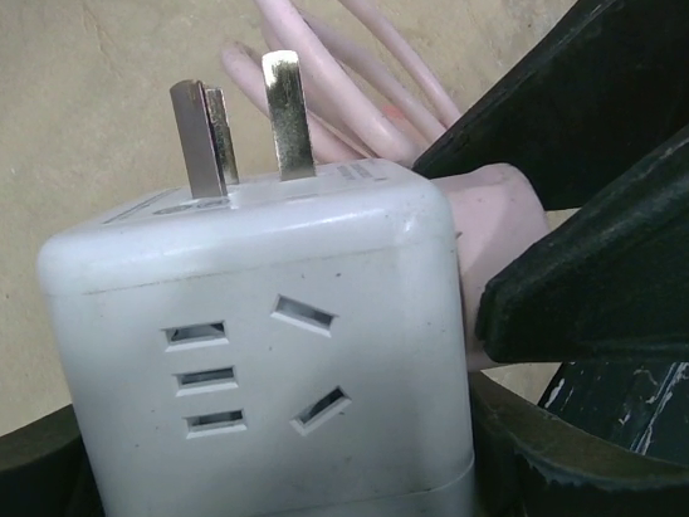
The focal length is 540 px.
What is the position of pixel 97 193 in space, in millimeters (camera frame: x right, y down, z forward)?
(-123, -32, 266)

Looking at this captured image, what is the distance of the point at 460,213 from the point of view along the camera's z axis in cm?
8.2

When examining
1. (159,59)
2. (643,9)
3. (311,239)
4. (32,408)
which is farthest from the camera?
(159,59)

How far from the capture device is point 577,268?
0.072 meters

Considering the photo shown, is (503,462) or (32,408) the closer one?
(503,462)

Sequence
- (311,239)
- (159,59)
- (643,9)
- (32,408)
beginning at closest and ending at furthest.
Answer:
(311,239) < (643,9) < (32,408) < (159,59)

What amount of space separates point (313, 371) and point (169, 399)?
19 mm

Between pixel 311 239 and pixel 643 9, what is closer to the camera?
pixel 311 239

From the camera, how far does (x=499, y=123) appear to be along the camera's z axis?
0.109 meters

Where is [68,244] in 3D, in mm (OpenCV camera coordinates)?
(-35, -2, 68)

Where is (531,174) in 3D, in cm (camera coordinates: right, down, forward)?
(4.0, -1.8, 11.5)

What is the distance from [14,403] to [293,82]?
9.19 inches

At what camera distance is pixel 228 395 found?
70 mm

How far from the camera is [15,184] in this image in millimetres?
257

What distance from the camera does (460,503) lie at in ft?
0.262

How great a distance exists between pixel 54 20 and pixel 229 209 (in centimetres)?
26.5

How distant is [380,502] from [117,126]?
25.1 cm

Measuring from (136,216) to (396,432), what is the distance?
47mm

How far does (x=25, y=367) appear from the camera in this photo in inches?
9.83

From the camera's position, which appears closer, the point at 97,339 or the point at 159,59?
the point at 97,339

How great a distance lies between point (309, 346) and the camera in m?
0.069

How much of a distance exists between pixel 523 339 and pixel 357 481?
31 millimetres

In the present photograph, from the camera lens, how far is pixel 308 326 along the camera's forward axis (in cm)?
6.9
